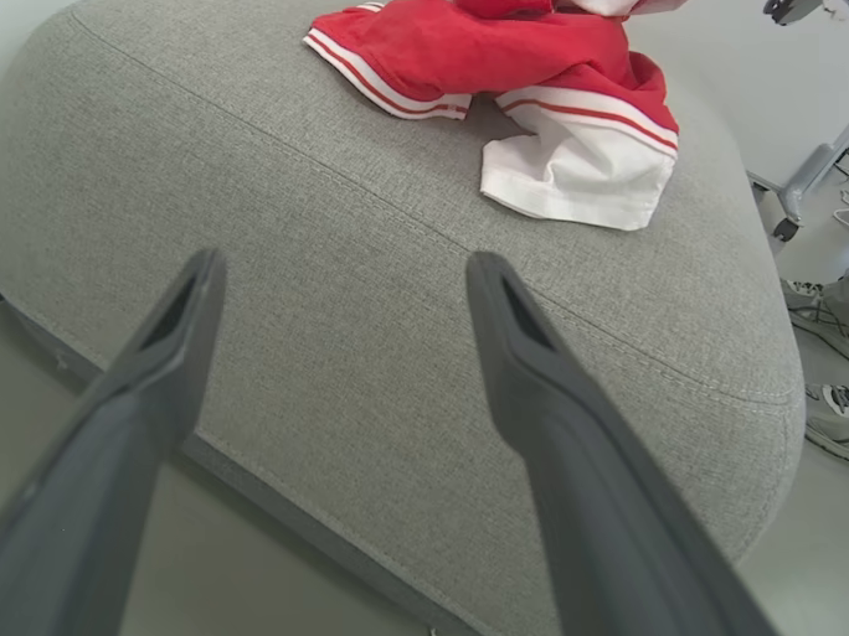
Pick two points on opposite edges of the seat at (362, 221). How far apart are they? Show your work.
Physical span: about 52.4 cm
Edges: (55, 14), (781, 504)
Span in pixels = sqrt((781 - 55)^2 + (504 - 14)^2) = 876 px
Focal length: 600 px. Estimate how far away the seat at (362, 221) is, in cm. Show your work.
Depth = focal length * physical span / span in pixels = 600 * 52.4 / 876 = 35.9 cm
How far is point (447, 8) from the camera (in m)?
0.350
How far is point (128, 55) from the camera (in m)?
0.369
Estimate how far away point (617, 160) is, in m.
0.321
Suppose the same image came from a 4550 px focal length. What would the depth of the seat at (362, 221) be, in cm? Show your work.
Depth = focal length * physical span / span in pixels = 4550 * 52.4 / 876 = 272.2 cm
